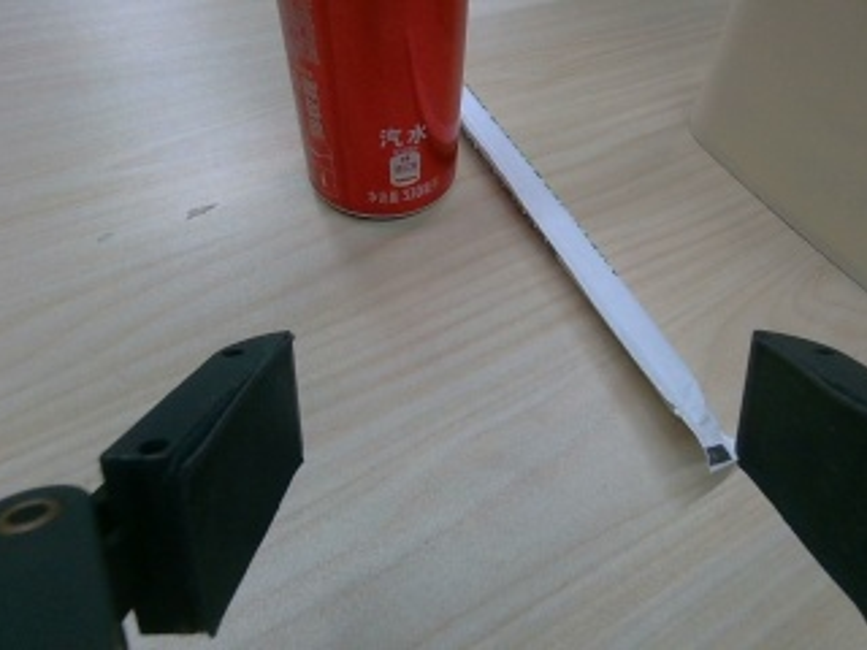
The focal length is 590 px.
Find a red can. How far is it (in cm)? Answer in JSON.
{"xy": [375, 50], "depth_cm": 16.5}
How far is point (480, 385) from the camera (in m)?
0.180
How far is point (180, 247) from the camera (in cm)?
20.2
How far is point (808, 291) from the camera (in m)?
0.213
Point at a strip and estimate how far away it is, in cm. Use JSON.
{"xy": [613, 301], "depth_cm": 19.6}
